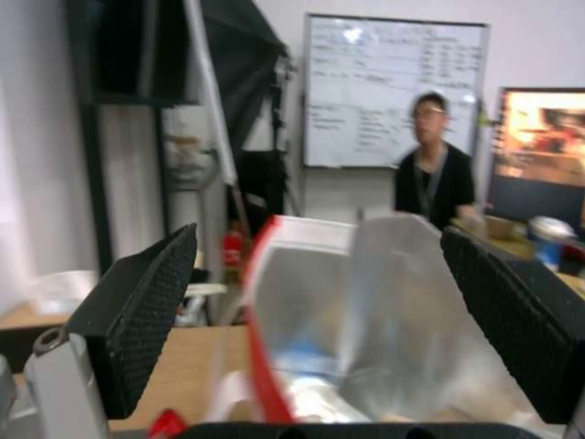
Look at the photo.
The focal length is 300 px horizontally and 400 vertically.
[request] depth of the spot at x=61, y=284
I need it in centimetres.
[reply] 60.6
[request] From the viewpoint of this shot, is the spot at x=528, y=348 under 3.9 centimeters away? Yes or no?
[reply] no
[request] how far away is the spot at x=169, y=398 from the camera in this shot
I need it in centimetres.
[reply] 49.3
[request] camera to the spot at x=61, y=306 distance pls
I need it in centimetres.
[reply] 59.4
[request] how much further back is the spot at x=58, y=314 compared to the spot at x=117, y=350
I need it in centimetres.
[reply] 52.4
[request] If I'm looking through this camera, how far away is the spot at x=159, y=275? I need it in centimetres.
[reply] 8.6
[request] What is the distance between the spot at x=117, y=350 and the spot at x=169, y=398, measured point to point? I need it in centimetres.
[reply] 49.8
[request] how far is the spot at x=61, y=306 from the spot at x=159, y=275 in real life
I need it in centimetres.
[reply] 67.4
